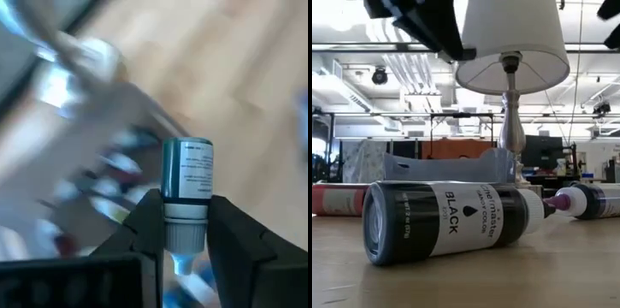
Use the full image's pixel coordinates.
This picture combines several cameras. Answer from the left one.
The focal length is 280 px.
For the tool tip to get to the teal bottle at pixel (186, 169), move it 3 mm to the left, 18 mm up and 8 mm back.
